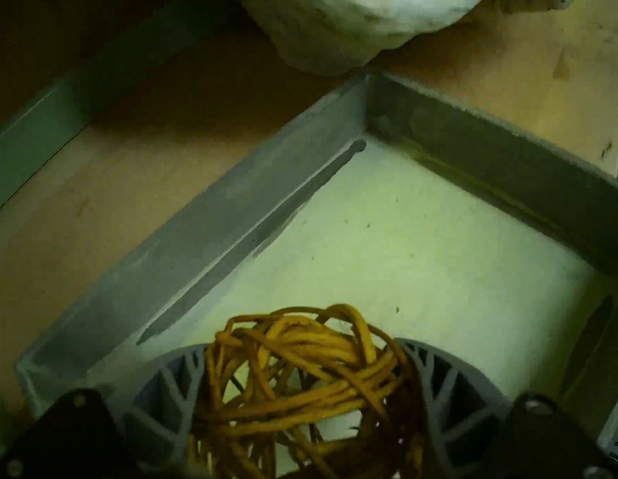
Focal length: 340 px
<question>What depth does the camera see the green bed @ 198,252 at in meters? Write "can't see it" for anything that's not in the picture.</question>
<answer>can't see it</answer>
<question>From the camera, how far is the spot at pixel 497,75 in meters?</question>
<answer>0.276</answer>
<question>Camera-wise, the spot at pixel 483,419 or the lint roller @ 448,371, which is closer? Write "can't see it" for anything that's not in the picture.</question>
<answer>can't see it</answer>
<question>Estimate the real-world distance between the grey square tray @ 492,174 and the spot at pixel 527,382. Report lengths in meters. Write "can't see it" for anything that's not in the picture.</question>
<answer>0.121</answer>
